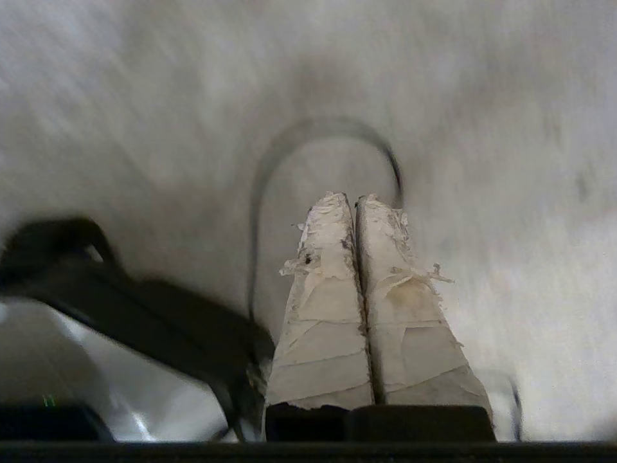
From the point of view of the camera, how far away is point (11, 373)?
0.32 m

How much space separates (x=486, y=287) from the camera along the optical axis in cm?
54.3

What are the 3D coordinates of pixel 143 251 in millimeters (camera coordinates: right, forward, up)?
(-217, 544, -26)

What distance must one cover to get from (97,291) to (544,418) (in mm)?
657

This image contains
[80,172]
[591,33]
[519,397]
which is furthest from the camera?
[519,397]

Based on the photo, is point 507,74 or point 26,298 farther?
point 507,74

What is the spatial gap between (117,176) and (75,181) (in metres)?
0.06

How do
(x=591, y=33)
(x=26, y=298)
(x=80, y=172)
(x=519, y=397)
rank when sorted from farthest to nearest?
1. (x=519, y=397)
2. (x=80, y=172)
3. (x=591, y=33)
4. (x=26, y=298)

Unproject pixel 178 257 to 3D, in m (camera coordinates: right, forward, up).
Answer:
(-0.171, 0.544, -0.034)

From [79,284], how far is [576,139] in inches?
21.14

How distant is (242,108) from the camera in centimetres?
47.8

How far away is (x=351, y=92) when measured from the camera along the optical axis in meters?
0.47

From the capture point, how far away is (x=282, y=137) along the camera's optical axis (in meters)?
0.49

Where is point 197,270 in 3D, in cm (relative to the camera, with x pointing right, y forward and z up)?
(-14.7, 54.9, -5.1)

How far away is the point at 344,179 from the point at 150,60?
0.847 ft

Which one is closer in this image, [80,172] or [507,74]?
[507,74]

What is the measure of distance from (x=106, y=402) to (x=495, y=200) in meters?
0.46

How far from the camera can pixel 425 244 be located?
20.65 inches

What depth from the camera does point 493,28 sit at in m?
0.44

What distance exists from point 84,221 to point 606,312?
0.70m

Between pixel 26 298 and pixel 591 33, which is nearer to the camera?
pixel 26 298

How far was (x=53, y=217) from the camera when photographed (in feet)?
1.75

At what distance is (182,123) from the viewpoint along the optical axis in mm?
487
